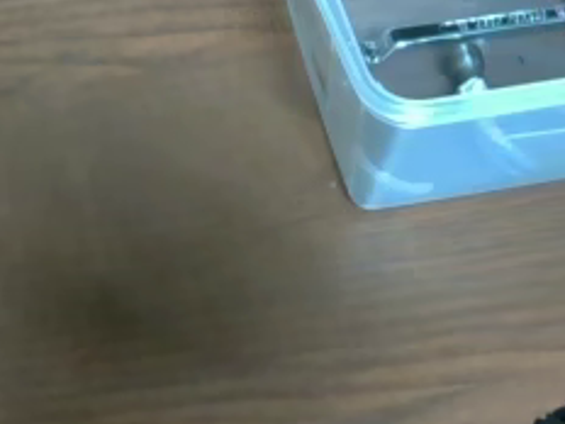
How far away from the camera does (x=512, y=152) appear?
0.328m

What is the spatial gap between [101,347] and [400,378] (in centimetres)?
12.1

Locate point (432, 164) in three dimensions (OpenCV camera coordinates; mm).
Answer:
(56, -19, 322)

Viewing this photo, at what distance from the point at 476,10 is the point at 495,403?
0.197 meters

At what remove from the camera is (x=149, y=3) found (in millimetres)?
407

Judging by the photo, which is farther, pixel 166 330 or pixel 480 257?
pixel 480 257

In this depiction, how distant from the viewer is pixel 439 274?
0.351m

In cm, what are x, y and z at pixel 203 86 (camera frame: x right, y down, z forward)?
(-4.0, -6.2, 38.6)

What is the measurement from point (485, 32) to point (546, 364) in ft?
0.533

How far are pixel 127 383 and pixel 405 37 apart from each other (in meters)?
0.211

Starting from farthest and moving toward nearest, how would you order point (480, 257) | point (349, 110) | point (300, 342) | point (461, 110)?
1. point (480, 257)
2. point (300, 342)
3. point (349, 110)
4. point (461, 110)

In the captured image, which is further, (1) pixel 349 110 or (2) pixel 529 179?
(2) pixel 529 179

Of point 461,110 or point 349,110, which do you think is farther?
point 349,110

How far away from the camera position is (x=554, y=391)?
332 mm

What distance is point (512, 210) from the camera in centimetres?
36.6

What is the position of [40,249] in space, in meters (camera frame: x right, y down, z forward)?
(-0.108, 0.017, 0.341)

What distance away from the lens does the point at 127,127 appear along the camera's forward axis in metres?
0.372

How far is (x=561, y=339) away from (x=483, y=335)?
0.030 metres

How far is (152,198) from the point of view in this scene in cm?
35.6

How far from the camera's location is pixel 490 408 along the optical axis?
1.072 feet

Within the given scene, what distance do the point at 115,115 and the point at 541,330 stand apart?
0.208 metres

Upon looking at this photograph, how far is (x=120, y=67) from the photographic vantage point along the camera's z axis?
1.274ft

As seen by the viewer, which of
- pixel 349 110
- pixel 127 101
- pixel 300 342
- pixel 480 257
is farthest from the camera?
pixel 127 101
